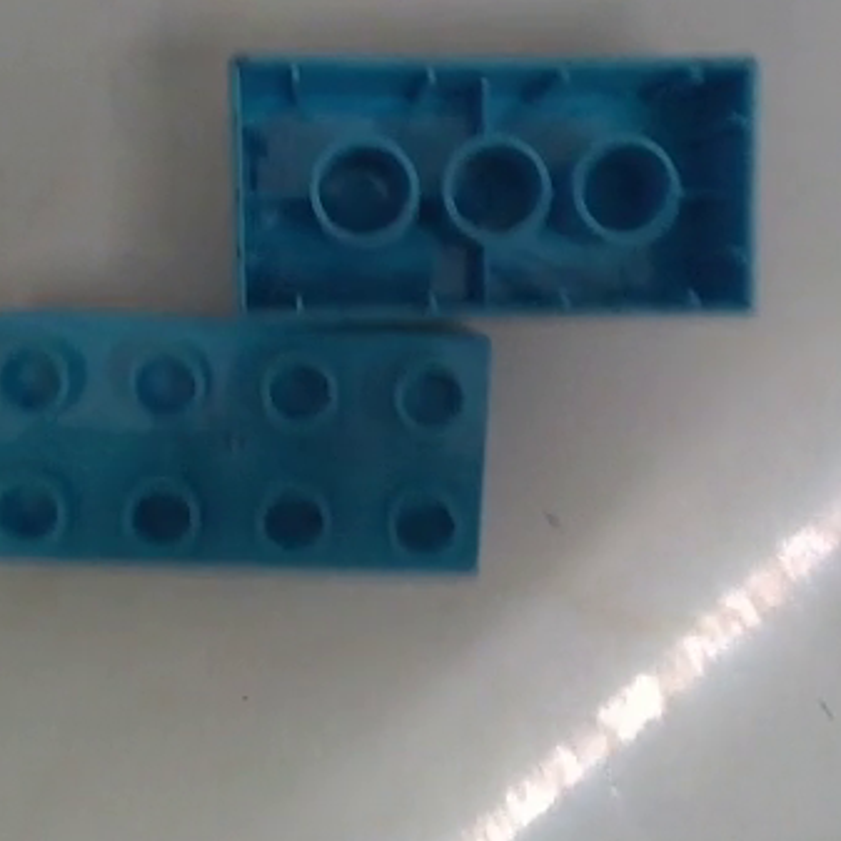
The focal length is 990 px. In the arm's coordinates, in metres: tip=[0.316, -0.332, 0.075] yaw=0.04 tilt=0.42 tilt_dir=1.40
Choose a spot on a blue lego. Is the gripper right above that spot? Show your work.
Blue lego: at (408, 188)
Where the gripper would land: (363, 580)
Gap right in the picture ≈ 0.005 m
Gap up in the picture ≈ 0.054 m
Picture right, in the arm's axes = (cos(yaw), sin(yaw)) = (cos(0.04), sin(0.04)) = (0.999, 0.040)
Picture up, in the arm's axes = (-sin(yaw), cos(yaw)) = (-0.040, 0.999)
Move = gap right × picture right + gap up × picture up = 0.005 × (0.999, 0.040) + 0.054 × (-0.040, 0.999) = (0.003, 0.054) m
Goal = tip + move = (0.316, -0.332) + (0.003, 0.054) = (0.319, -0.278) m
Distance to move = √(0.003² + 0.054²) = 0.054 m
Lined up (within 0.02 m)? 0.054 ≥ 0.02, so no
